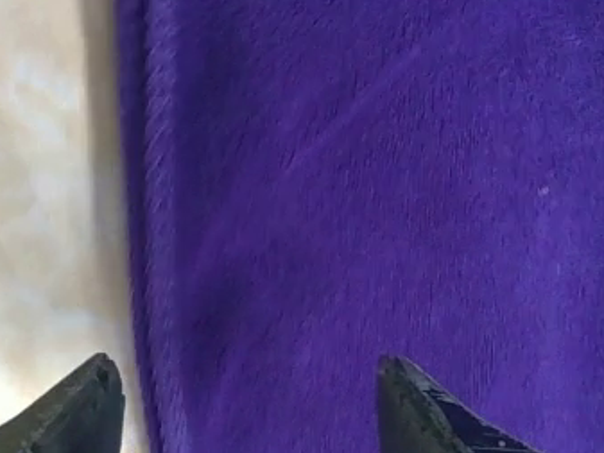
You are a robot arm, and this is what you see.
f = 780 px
1. Can you tell how far the spot at pixel column 189, row 85 is from the camera? No need to be exact.
15 centimetres
2. Find out if the spot at pixel column 603, row 65 is farther than 8.3 centimetres from the camera
Yes or no?
yes
3. Which one is farther, camera-wise: the spot at pixel column 40, row 199 or the spot at pixel column 108, row 398?
the spot at pixel column 40, row 199
4. What's the camera depth reading for the spot at pixel column 583, row 394? No need to be exact.
23 centimetres
5. Depth estimate for the spot at pixel column 504, row 230, please. No need to be exact.
20 centimetres
6. Give me the depth of the spot at pixel column 364, row 163. No need to be exact.
17 centimetres
